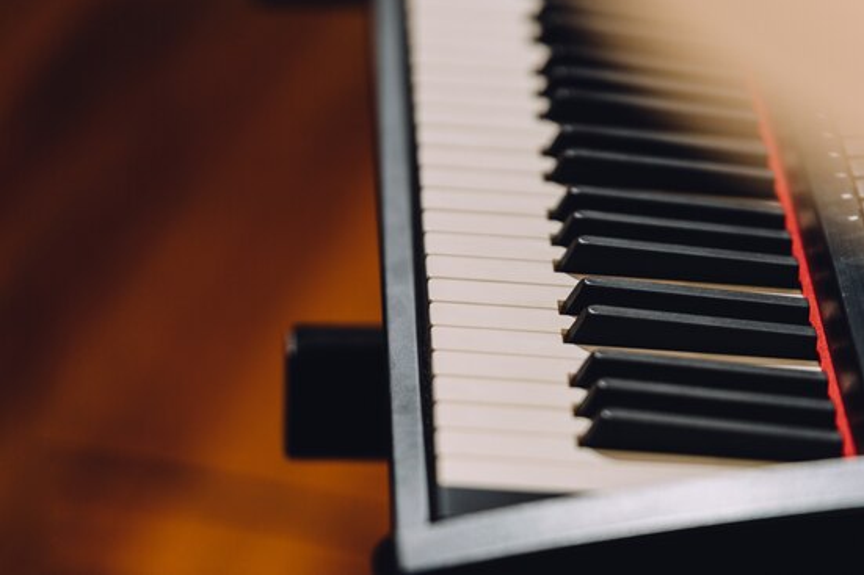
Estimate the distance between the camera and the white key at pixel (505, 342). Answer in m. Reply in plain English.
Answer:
About 0.636 m.
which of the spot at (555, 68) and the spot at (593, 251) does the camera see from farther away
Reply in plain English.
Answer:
My answer is the spot at (555, 68).
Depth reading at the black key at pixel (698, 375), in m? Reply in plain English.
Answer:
Around 0.618 m.
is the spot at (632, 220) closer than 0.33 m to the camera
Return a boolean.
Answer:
False
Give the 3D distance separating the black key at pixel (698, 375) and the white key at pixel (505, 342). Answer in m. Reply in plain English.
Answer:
About 0.070 m, straight-line.
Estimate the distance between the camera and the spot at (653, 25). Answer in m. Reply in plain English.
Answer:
Depth: 0.791 m.
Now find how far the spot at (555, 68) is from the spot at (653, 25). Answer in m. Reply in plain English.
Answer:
That's roughly 0.055 m.
